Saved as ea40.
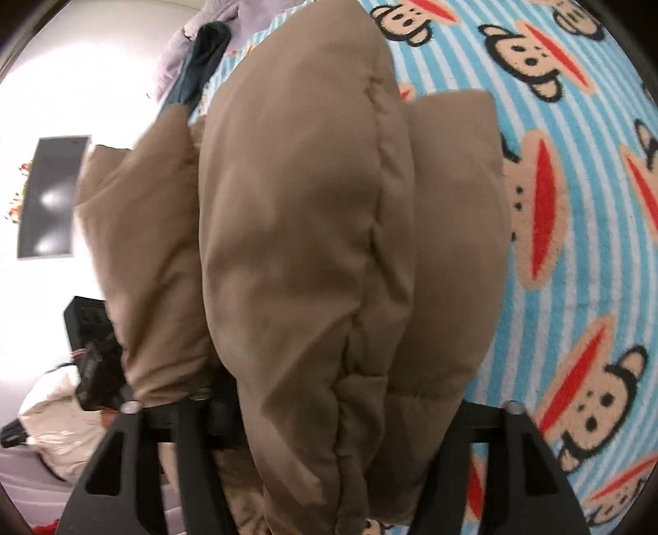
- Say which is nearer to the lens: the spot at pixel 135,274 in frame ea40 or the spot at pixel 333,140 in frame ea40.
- the spot at pixel 333,140 in frame ea40
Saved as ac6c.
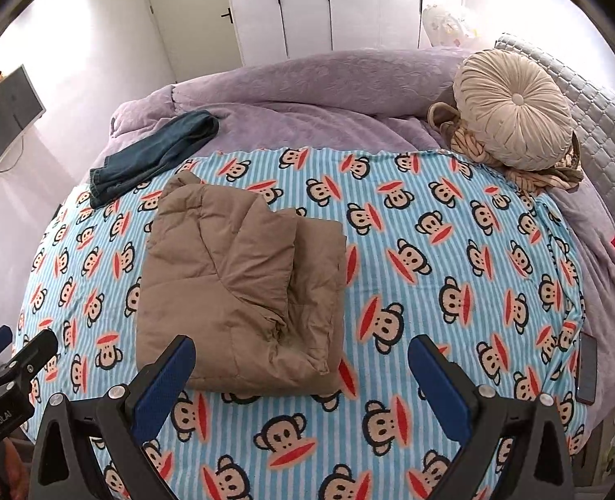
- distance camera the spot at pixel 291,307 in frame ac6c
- 31.0cm
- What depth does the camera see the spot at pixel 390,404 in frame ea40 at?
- 6.4cm
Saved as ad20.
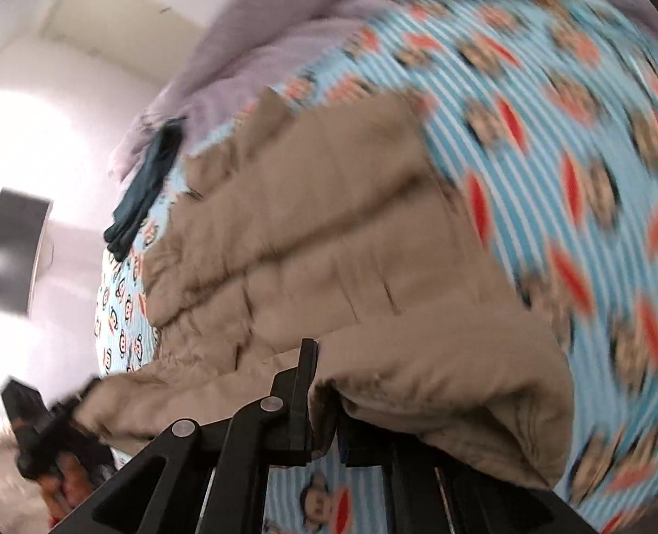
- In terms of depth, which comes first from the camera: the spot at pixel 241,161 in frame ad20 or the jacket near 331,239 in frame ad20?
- the jacket near 331,239 in frame ad20
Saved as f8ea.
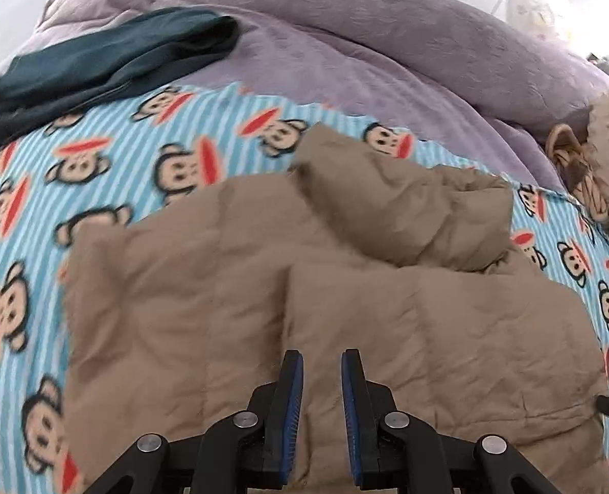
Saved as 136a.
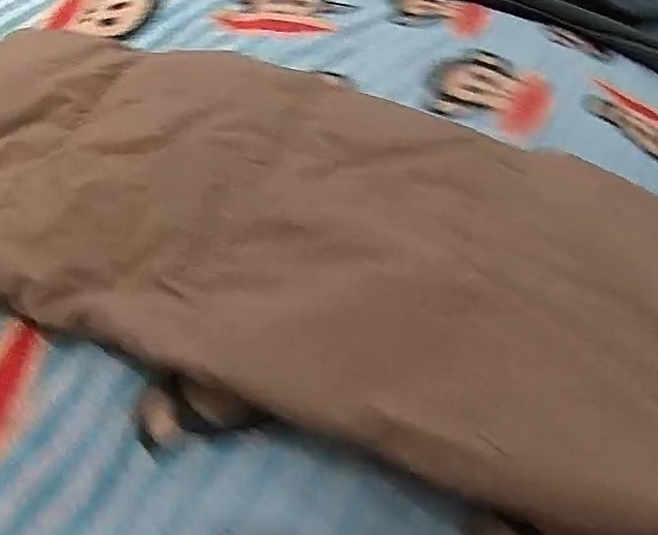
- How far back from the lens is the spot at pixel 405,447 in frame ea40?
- 5.9cm
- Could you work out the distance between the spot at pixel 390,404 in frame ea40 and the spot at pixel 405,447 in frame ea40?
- 1.5cm
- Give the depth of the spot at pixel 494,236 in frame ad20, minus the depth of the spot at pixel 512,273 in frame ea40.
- 13.8cm
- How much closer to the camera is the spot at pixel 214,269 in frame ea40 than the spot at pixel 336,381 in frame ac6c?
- 22.5cm
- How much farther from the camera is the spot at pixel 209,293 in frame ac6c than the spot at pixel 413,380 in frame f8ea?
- 9.7cm
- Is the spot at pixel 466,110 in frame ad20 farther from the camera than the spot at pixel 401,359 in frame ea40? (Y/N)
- Y
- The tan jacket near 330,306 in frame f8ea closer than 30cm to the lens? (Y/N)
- Y
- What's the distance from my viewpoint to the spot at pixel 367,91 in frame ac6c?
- 64.0cm
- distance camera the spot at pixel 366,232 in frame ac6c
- 45.6cm
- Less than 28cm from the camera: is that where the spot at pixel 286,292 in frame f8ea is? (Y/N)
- Y
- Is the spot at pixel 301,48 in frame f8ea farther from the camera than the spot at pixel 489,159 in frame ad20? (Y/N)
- Y
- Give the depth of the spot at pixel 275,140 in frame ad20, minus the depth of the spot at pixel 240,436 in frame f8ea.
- 30.7cm
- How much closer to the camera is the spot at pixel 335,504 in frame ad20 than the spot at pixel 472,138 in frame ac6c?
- 31.2cm
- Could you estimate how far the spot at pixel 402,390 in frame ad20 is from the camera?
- 6.0cm
